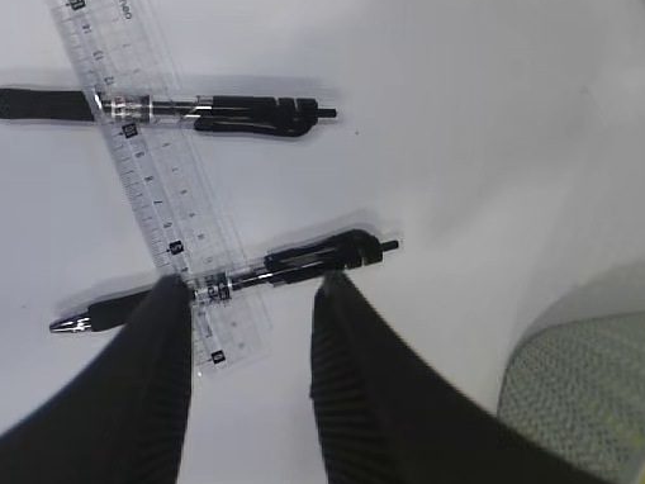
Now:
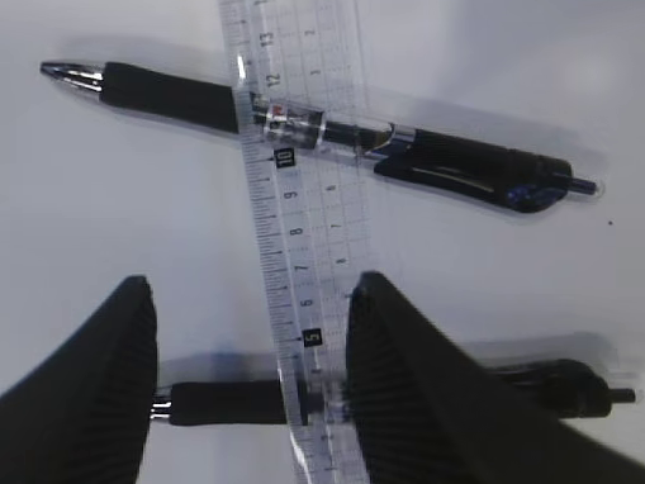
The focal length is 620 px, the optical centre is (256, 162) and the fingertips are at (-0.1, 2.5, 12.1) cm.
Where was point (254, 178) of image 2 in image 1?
[112, 148]
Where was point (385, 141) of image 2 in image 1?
[195, 107]
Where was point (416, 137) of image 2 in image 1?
[214, 101]
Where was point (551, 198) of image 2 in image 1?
[310, 124]
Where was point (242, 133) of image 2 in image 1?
[98, 120]
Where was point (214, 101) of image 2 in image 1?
[74, 103]
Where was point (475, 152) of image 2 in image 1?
[255, 103]
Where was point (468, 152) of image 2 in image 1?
[249, 105]
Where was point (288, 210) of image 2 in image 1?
[140, 165]
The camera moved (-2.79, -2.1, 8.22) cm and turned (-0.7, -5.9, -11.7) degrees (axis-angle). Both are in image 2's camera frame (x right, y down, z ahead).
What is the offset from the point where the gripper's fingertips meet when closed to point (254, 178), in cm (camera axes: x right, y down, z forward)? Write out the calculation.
Match in image 1: (112, 148)
Lens distortion: small
Corrected for the turn = (112, 148) rotated by (0.7, 5.9, 11.7) degrees = (184, 119)
Disparity in x = 184 - 254 = -70 px
Pixels from centre = 184 - 256 = -72 px
Depth = (focal length × move right - pixels from centre × move ahead) / disparity = (620 × (-2.79) - (-72) × 8.22) / (-70) = (-1729.8 - (-591.84)) / (-70) = -1137.96 / (-70) = 16.3 cm
Right of the camera = (x - centre x) × depth / focal length = (254 - 256) × 16.3 / 620 = -0.1 cm
Down from the camera = (y - centre y) × depth / focal length = (178 - 162) × 16.3 / 620 = 0.4 cm
From the fingertips = (right, down, depth) - fingertips = (-0.1, 0.4, 16.3) - (-0.1, 2.5, 12.1) = (0.0, -2.1, 4.2) cm
Between the fingers? no
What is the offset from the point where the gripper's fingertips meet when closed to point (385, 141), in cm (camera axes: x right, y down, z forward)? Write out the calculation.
Match in image 1: (195, 107)
Lens distortion: small
Corrected for the turn = (195, 107) rotated by (0.7, 5.9, 11.7) degrees = (272, 95)
Disparity in x = 272 - 385 = -113 px
Pixels from centre = 272 - 256 = 16 px
Depth = (focal length × move right - pixels from centre × move ahead) / disparity = (620 × (-2.79) - 16 × 8.22) / (-113) = (-1729.8 - 131.52) / (-113) = -1861.32 / (-113) = 16.5 cm
Right of the camera = (x - centre x) × depth / focal length = (385 - 256) × 16.5 / 620 = 3.4 cm
Down from the camera = (y - centre y) × depth / focal length = (141 - 162) × 16.5 / 620 = -0.6 cm
From the fingertips = (right, down, depth) - fingertips = (3.4, -0.6, 16.5) - (-0.1, 2.5, 12.1) = (3.5, -3.1, 4.4) cm
Between the fingers? no
